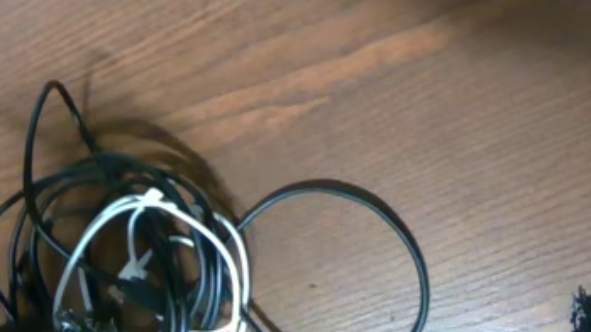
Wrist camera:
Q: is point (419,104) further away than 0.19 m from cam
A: Yes.
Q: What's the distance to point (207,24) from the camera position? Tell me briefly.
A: Looking through the camera, point (207,24) is about 0.35 m away.
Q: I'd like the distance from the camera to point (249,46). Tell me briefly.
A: The z-distance from the camera to point (249,46) is 0.34 m.
